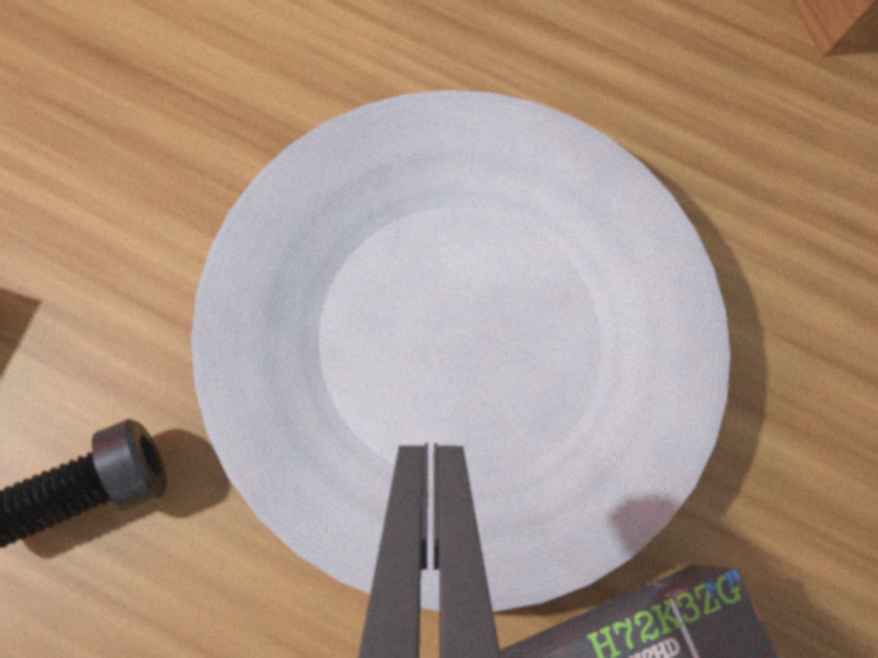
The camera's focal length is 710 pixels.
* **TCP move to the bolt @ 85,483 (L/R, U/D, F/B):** Left 3.8 inches, down 1.4 inches, forward 1.3 inches
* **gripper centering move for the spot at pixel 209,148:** Left 3.0 inches, up 1.2 inches
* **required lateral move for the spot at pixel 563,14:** Right
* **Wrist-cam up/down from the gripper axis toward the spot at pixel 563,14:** Up
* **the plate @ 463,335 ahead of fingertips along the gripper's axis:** 3.2 inches
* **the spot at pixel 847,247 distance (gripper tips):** 7.4 inches
